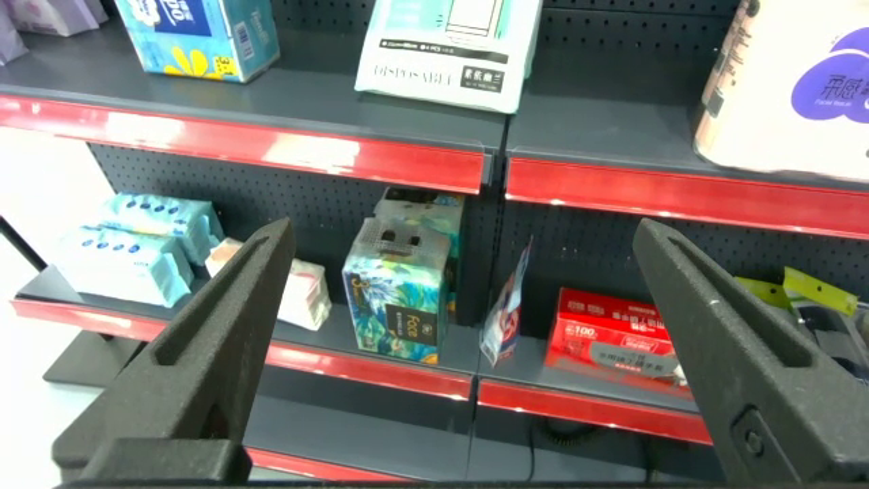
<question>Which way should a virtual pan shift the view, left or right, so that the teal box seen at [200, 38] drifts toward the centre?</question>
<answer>left</answer>
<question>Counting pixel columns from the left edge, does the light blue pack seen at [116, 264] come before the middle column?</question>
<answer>yes</answer>
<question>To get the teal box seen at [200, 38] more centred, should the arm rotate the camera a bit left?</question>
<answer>yes</answer>
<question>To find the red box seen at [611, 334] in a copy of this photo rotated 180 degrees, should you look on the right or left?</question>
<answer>left</answer>
